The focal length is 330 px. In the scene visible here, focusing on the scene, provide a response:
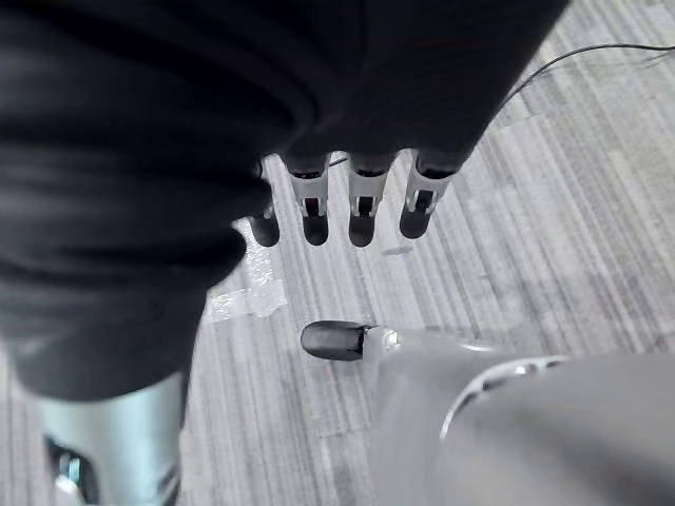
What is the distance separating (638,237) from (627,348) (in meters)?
0.197

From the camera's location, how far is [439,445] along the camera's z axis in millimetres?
184

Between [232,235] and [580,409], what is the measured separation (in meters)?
0.212

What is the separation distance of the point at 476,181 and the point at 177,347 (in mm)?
694

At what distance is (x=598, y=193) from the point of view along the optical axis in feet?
2.020

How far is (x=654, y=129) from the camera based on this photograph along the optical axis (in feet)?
2.030

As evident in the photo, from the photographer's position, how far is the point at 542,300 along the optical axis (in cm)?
59.0

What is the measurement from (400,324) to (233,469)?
419mm

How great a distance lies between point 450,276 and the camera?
2.038 feet

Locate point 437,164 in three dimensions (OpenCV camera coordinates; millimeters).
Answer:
(38, -35, 112)

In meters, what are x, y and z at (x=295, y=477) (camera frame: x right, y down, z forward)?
(-0.050, 0.372, 0.598)

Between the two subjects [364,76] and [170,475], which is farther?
[170,475]

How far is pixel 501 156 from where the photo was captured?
664 millimetres

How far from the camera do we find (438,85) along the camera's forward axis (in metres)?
0.072

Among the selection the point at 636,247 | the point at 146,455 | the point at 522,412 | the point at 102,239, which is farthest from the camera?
the point at 636,247

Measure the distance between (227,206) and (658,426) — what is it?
9.06 inches

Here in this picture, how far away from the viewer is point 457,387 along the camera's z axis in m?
0.185

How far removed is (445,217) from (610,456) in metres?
0.545

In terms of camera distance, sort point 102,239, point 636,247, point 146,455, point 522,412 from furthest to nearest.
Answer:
1. point 636,247
2. point 522,412
3. point 146,455
4. point 102,239

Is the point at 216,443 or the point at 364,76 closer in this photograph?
the point at 364,76

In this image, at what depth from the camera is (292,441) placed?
2.013 ft

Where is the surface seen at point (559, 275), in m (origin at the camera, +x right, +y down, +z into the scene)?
(0.421, 0.010, 0.596)
